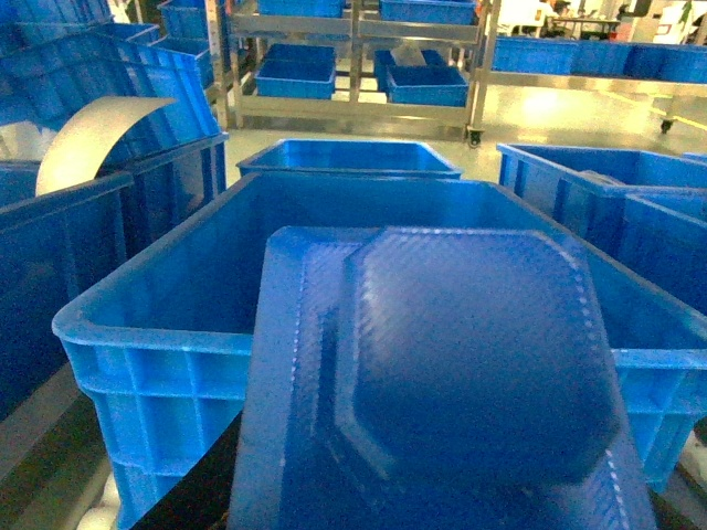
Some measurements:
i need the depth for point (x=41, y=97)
It's about 558 mm away.
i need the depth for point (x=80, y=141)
It's about 504 mm away.
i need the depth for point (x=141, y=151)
It's about 615 mm away.
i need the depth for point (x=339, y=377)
It's about 65 mm away.
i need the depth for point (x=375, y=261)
It's about 74 mm away.
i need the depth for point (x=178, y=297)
It's about 309 mm away.
